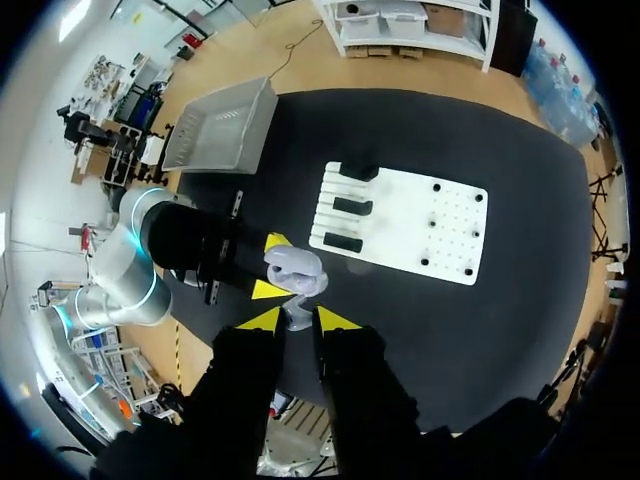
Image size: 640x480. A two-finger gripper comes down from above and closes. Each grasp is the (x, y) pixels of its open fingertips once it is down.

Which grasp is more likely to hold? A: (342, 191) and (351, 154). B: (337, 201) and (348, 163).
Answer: A

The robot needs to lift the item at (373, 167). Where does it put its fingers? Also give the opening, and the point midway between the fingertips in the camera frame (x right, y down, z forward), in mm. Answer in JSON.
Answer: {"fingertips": [[357, 187], [363, 162]], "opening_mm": 46, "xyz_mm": [89, -99, 338]}

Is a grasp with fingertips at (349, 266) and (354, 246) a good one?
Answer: No

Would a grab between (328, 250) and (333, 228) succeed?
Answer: Yes

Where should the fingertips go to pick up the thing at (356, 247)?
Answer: [[342, 255], [348, 230]]

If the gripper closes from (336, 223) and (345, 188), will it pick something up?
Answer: Yes

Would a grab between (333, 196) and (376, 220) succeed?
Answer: Yes

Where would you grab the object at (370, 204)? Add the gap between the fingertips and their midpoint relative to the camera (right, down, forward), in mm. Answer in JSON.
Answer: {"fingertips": [[352, 220], [357, 196]], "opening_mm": 41, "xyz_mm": [77, -40, 336]}

